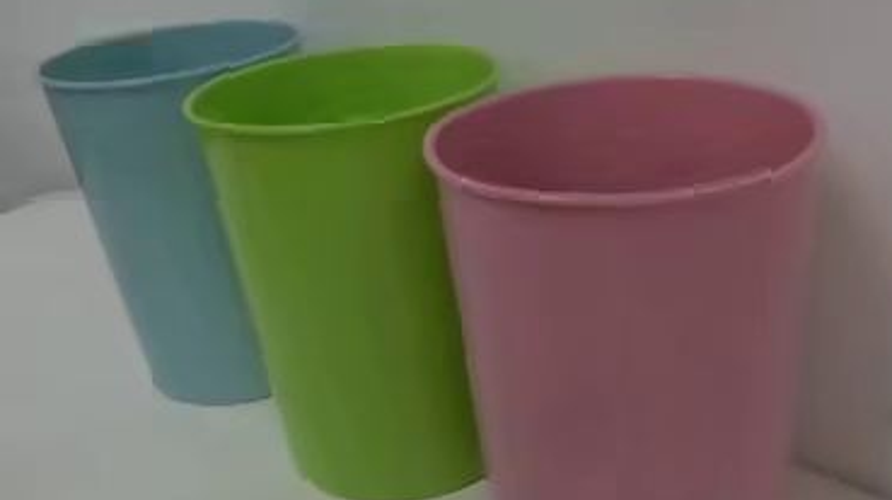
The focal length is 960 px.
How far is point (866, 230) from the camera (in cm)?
45.3
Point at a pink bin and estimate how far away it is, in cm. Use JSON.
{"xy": [632, 303], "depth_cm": 34.5}
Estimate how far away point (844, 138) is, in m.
0.44
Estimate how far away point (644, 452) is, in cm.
38.1
